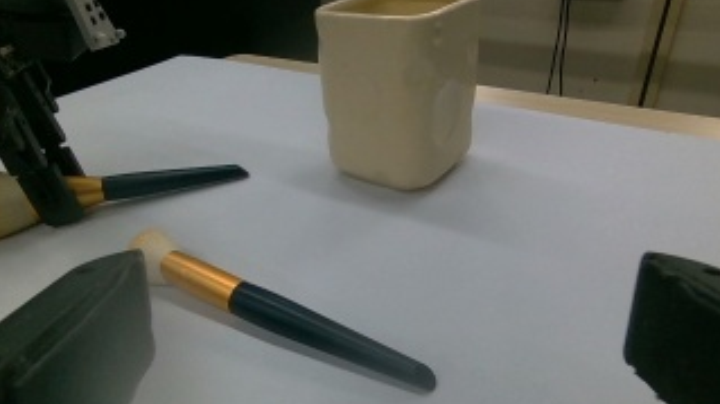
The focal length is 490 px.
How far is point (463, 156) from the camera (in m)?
0.356
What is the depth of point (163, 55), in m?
1.012
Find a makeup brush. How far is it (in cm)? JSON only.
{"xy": [174, 267], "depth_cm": 24.4}
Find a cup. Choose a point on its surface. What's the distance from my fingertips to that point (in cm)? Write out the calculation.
Where the fingertips would meet: at (381, 262), depth: about 11.2 cm
Cup: at (398, 34), depth: about 25.9 cm
Forward = object depth - fingertip depth = 25.9 - 11.2 = 14.7 cm
Right of the fingertips: about 2.1 cm
Down from the fingertips: about -11.2 cm
Straight-line distance = sqrt(forward^2 + right^2 + down^2) = sqrt(14.7^2 + 2.1^2 + (-11.2)^2) = 18.6 cm
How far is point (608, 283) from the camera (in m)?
0.234
